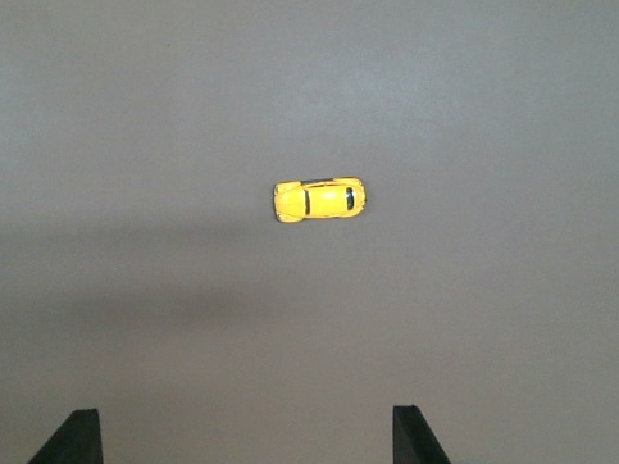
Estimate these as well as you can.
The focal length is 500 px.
[INFO] horizontal and vertical fingertip correction for the yellow beetle car: right by 2 inches / up by 2 inches
[INFO] the yellow beetle car ahead of fingertips along the approach axis: 16 inches
